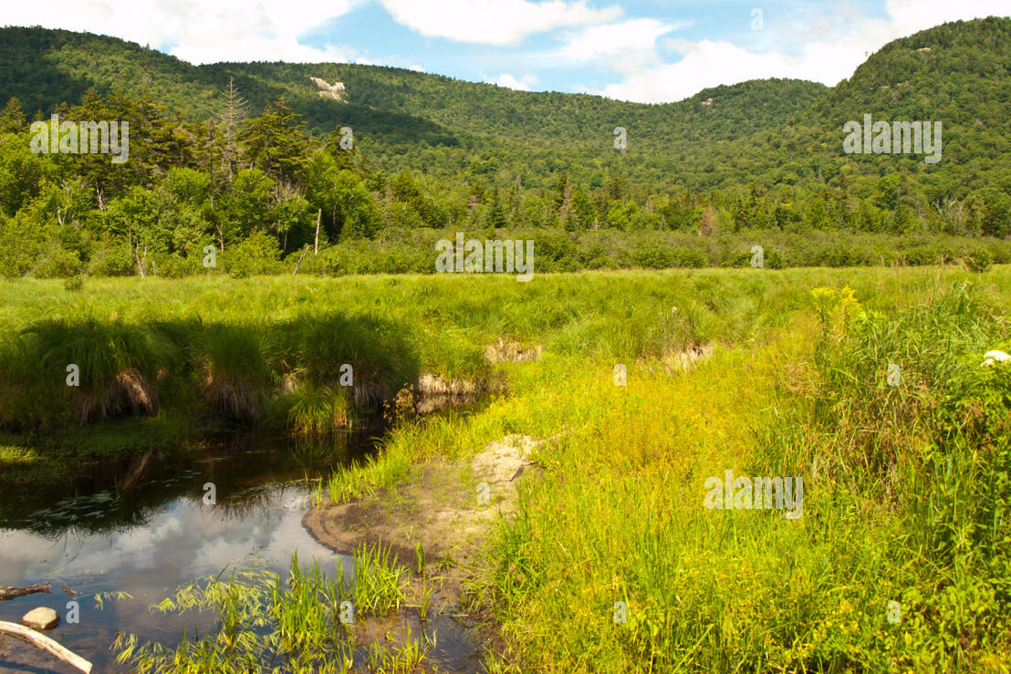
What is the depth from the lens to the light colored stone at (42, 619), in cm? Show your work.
Edge pixels: (21, 620), (59, 620)
Actual size across the line of sight ≈ 34.9 cm
Size in pixels = 59 − 21 = 38 px
Focal length ≈ 670 px
Depth = focal length × actual size ÷ size in pixels = 670 × 34.9 ÷ 38 = 615.3 cm
